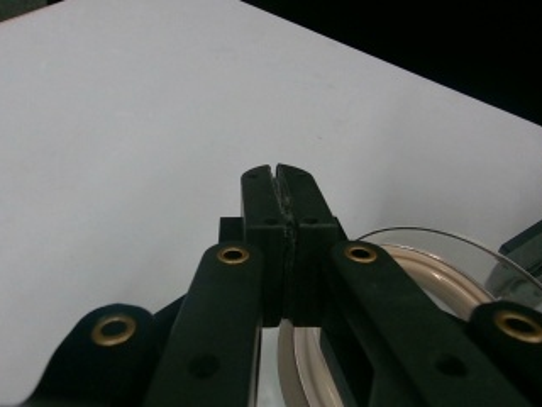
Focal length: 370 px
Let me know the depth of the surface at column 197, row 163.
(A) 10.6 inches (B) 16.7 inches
A
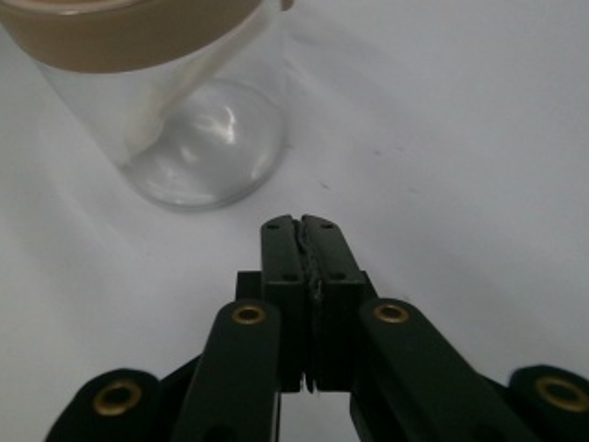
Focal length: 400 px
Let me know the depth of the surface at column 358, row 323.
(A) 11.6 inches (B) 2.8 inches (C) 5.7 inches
B
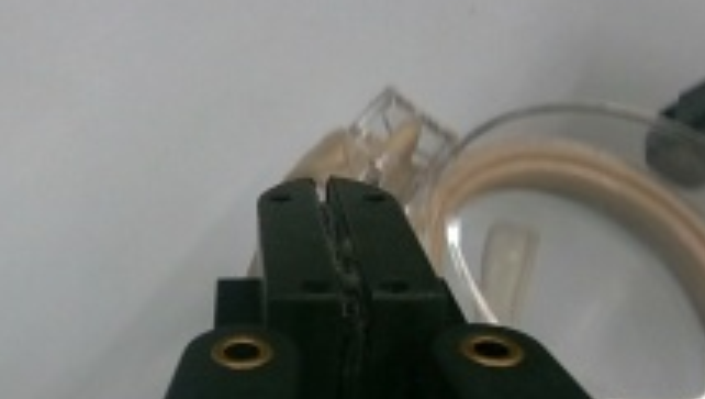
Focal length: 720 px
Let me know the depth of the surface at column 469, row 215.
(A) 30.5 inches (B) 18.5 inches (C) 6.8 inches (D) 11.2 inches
C
